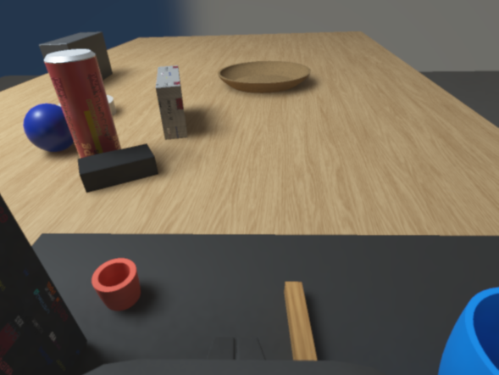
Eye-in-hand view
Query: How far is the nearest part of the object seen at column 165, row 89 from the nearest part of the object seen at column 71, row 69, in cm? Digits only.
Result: 6.9
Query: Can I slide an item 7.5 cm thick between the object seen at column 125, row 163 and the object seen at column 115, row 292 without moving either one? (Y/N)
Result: Y.
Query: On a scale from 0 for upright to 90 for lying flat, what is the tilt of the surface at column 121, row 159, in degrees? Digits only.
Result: 88
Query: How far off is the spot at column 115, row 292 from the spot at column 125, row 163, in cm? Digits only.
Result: 18.6
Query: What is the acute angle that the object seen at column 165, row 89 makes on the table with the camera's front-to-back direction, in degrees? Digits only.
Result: 12
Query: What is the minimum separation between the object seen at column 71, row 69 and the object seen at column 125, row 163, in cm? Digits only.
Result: 0.4
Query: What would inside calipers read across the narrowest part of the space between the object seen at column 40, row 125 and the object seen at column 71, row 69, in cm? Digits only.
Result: 3.2
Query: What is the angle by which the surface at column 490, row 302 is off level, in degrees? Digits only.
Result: 89
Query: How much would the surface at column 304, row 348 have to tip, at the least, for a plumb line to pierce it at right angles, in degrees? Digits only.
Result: 0
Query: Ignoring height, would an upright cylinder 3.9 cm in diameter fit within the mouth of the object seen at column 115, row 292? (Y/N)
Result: N.
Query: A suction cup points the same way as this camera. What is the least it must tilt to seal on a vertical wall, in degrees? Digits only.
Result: 33
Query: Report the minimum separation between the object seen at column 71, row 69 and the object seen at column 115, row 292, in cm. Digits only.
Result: 19.9
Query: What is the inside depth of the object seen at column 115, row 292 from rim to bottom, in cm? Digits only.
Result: 2.1
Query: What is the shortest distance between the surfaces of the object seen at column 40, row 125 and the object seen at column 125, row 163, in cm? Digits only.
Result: 7.4
